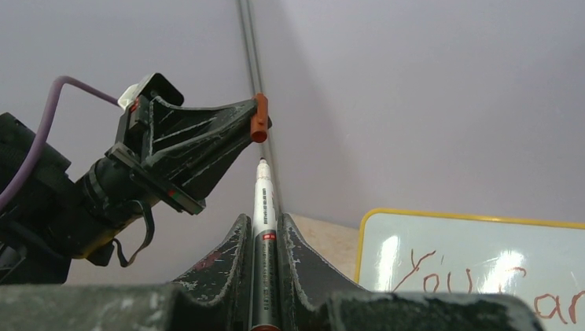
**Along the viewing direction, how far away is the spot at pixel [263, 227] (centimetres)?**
14.3 centimetres

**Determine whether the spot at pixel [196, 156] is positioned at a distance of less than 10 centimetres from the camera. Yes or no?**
no

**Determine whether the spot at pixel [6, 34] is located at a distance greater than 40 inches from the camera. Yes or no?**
no

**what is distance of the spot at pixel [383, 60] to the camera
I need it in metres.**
0.736 metres

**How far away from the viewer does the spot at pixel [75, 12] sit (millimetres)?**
598 millimetres

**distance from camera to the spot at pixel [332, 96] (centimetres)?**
83.9 centimetres

